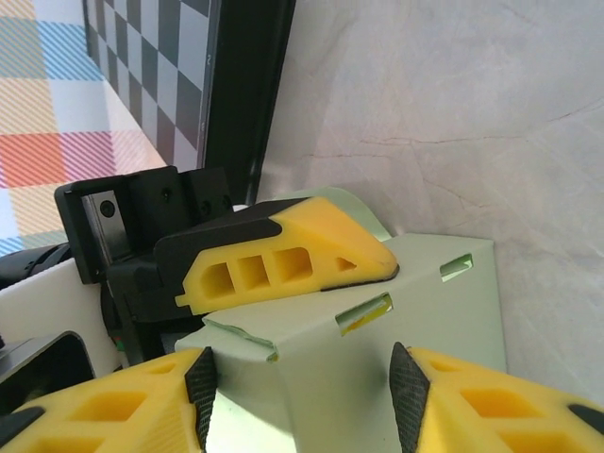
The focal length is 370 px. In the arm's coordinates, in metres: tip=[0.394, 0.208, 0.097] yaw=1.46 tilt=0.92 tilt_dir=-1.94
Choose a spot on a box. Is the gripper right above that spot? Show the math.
Box: pixel (303, 360)
Where the gripper would land: (303, 367)
Gap right in the image ≈ 0.005 m
Gap up in the image ≈ 0.007 m
Image right, in the arm's axes = (cos(yaw), sin(yaw)) = (cos(1.46), sin(1.46)) = (0.111, 0.994)
Image up, in the arm's axes = (-sin(yaw), cos(yaw)) = (-0.994, 0.111)
Move = gap right · image right + gap up · image up = 0.005 · (0.111, 0.994) + 0.007 · (-0.994, 0.111) = (-0.006, 0.006) m
Goal = tip + move = (0.394, 0.208) + (-0.006, 0.006) = (0.388, 0.214) m
Length of the move = √((-0.006)² + 0.006²) = 0.008 m
Lined up (within 0.02 m)? 0.008 < 0.02, so yes
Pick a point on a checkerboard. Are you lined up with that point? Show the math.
Checkerboard: pixel (147, 44)
Where the gripper would land: (303, 367)
Gap right in the image ≈ -0.251 m
Gap up in the image ≈ 0.126 m
Image right, in the arm's axes = (cos(yaw), sin(yaw)) = (cos(1.46), sin(1.46)) = (0.111, 0.994)
Image up, in the arm's axes = (-sin(yaw), cos(yaw)) = (-0.994, 0.111)
Move = gap right · image right + gap up · image up = -0.251 · (0.111, 0.994) + 0.126 · (-0.994, 0.111) = (-0.153, -0.236) m
Goal = tip + move = (0.394, 0.208) + (-0.153, -0.236) = (0.241, -0.028) m
Length of the move = √((-0.153)² + (-0.236)²) = 0.281 m
Lined up (within 0.02 m)? 0.281 ≥ 0.02, so no
